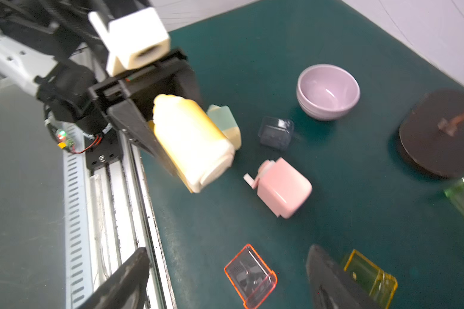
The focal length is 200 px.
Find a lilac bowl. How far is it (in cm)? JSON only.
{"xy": [327, 87], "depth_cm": 43.1}
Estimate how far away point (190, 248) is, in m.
0.328
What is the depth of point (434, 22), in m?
0.490
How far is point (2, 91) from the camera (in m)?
0.535
